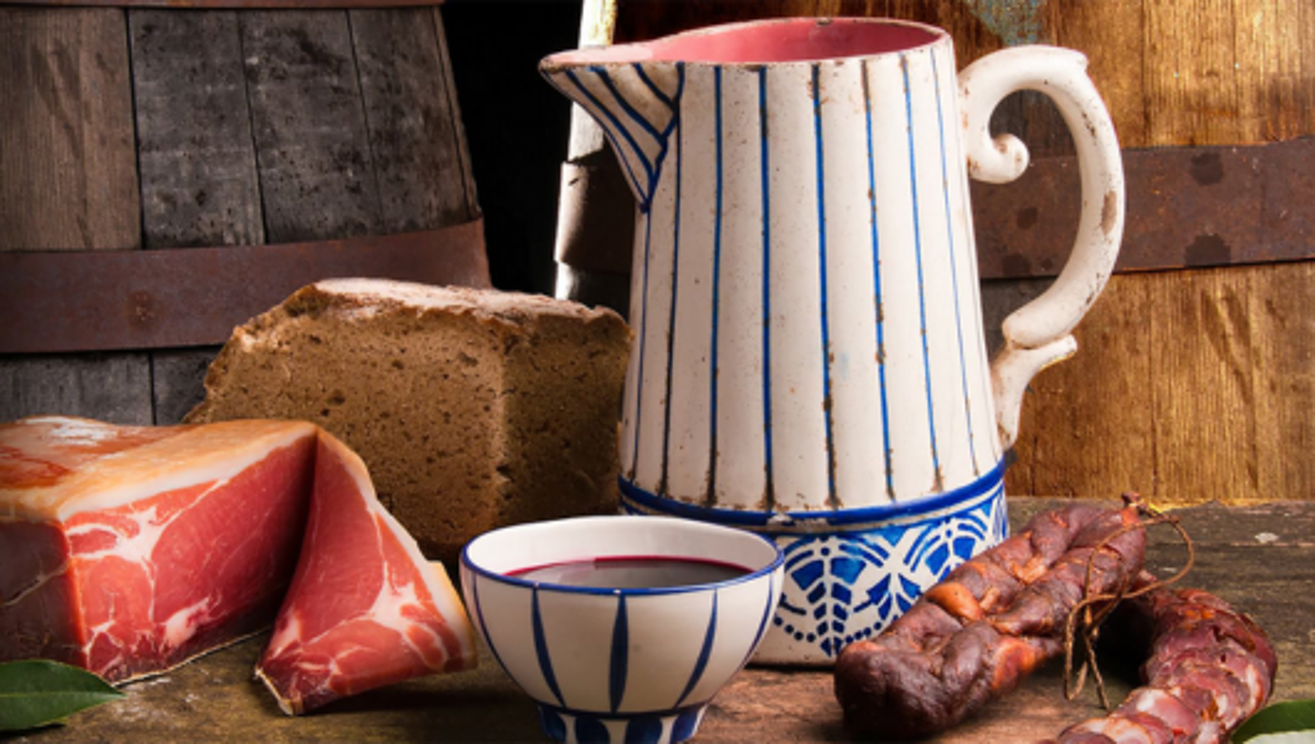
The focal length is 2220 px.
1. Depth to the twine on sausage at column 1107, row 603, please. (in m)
0.797
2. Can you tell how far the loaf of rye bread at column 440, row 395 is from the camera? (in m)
0.915
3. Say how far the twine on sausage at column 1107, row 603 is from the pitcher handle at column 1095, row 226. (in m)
0.145
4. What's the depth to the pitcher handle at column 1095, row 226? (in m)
0.840
